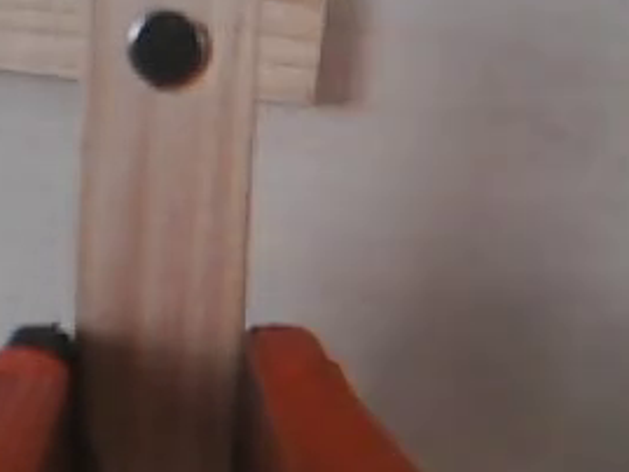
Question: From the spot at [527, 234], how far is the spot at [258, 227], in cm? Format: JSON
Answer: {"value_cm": 3.7}

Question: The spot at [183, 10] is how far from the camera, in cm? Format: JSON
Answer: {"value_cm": 9.6}

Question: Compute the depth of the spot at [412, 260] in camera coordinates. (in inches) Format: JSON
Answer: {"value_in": 6.6}

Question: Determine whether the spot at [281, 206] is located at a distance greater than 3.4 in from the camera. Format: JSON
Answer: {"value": true}

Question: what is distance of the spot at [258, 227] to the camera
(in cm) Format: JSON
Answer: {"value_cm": 16.6}

